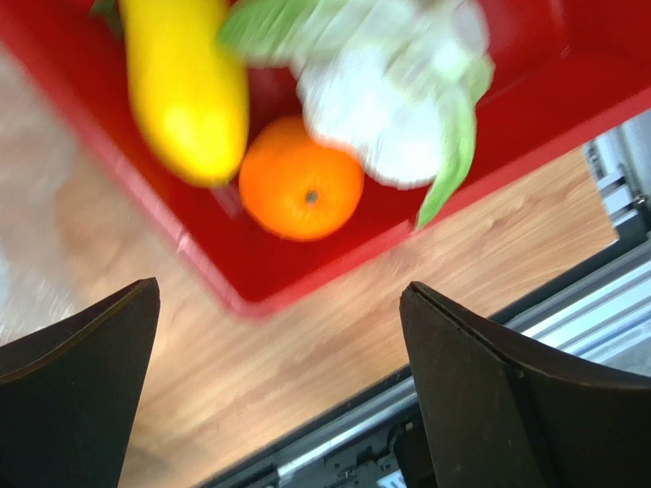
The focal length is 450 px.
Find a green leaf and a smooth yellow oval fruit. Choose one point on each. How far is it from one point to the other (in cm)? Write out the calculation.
Green leaf: pixel (282, 27), depth ≈ 19.9 cm
Smooth yellow oval fruit: pixel (188, 77), depth ≈ 21.5 cm
Difference in the image plane ≈ 4.9 cm
Depth difference = 21.5 - 19.9 = 1.6 cm
Distance = √(difference in the image plane² + depth difference²) = √(4.9² + 1.6²) = 5.2 cm
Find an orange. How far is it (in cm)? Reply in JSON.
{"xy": [301, 179], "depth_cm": 24.9}
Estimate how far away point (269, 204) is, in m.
0.260
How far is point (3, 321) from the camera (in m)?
0.362
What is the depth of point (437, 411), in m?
0.114
